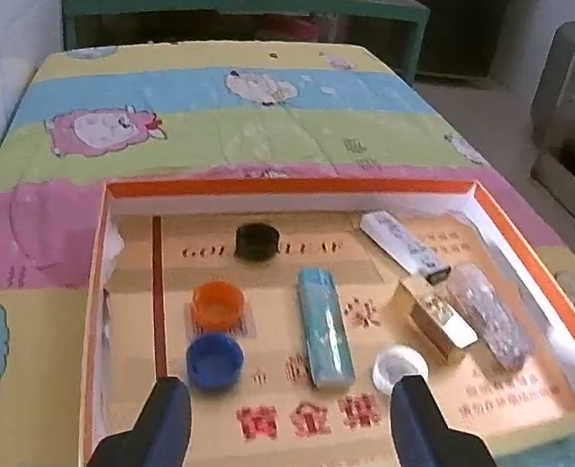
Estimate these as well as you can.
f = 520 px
Please report the distance between the lens and pixel 380,207.
It's about 16.3 inches away.
Any idea how far pixel 420,413 is from pixel 7,114?
approx 21.7 inches
Give the 3D distance separating pixel 262,47 and pixel 118,144.
Somewhere around 13.8 inches.
Estimate how far from the lens pixel 206,298 is.
11.8 inches from the camera.
How much farther into the scene does pixel 59,273 lie than pixel 420,413?
Around 8.7 inches deeper.
Please determine whether pixel 262,47 is closer to the camera than pixel 7,114. Return a boolean.
False
